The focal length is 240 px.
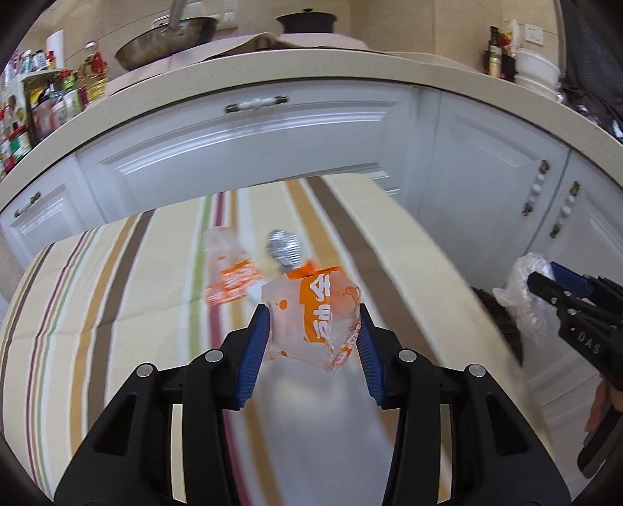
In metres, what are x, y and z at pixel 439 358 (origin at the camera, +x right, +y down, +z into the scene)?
(0.098, 0.083, 0.154)

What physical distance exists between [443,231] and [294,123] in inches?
18.59

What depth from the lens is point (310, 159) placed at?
507mm

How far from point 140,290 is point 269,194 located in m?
0.22

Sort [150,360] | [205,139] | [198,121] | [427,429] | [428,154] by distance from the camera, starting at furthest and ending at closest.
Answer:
1. [428,154]
2. [205,139]
3. [198,121]
4. [150,360]
5. [427,429]

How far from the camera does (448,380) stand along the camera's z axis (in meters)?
0.07

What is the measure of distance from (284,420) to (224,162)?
450 mm

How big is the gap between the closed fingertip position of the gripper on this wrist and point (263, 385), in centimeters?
7.2

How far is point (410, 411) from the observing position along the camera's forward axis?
0.05m

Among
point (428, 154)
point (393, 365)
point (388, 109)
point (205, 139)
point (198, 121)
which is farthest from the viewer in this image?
point (428, 154)

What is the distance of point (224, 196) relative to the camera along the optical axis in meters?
0.35

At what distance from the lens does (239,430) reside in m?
0.12

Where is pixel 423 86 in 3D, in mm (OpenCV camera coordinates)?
(286, -421, 461)

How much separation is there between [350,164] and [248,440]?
56.8 cm

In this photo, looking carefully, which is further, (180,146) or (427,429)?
(180,146)

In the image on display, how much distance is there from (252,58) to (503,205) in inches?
22.07

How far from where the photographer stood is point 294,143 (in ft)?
1.54

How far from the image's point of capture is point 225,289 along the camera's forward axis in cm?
20.4

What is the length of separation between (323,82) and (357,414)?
1.694 ft

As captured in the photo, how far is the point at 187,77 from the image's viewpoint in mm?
284

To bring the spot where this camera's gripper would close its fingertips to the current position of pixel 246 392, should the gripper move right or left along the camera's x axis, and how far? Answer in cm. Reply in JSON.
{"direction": "left", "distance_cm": 2.2}

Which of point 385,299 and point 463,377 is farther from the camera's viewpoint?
point 385,299

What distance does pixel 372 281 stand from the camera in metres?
0.21

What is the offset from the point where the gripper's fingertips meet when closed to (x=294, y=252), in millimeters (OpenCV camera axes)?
(-17, -34, 100)

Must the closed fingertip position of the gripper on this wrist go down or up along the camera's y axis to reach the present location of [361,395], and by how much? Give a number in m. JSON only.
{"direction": "down", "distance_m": 0.064}

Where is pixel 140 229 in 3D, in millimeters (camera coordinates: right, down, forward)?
(-263, -33, 299)

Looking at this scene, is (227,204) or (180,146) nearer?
(227,204)
